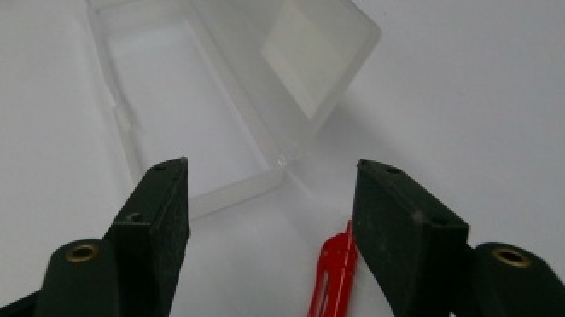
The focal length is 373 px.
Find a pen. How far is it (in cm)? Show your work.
Position in the image: (330, 289)
Edge pixels: (315, 289), (348, 296)
Apparent size = √((348 − 315)² + (296 − 289)²) = 34 px
True size ≈ 1.4 cm
Distance from the camera = focal length × true size / apparent size = 373 × 1.4 / 34 = 15.4 cm
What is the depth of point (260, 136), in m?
0.213
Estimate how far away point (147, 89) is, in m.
0.241
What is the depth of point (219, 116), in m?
0.223
